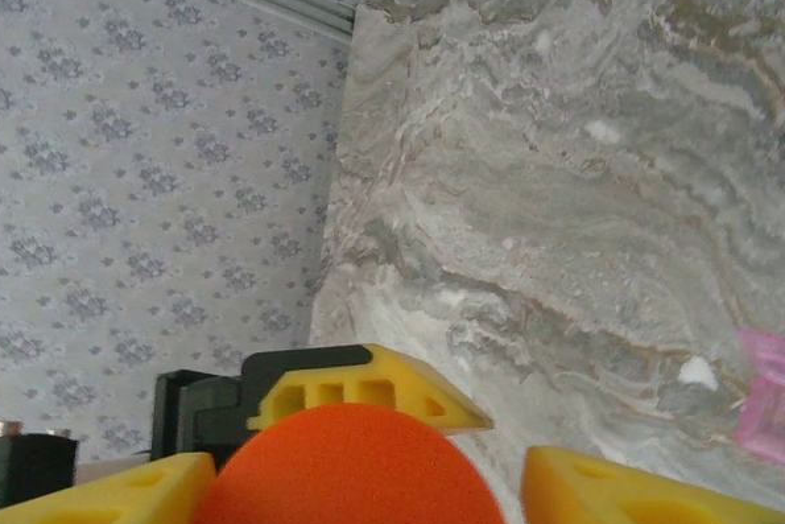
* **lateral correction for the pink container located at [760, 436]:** Right.
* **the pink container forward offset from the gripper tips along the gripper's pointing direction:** 0.126 m.
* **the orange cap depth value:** 0.073 m.
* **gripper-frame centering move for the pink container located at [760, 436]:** Right 0.196 m, down 0.107 m.
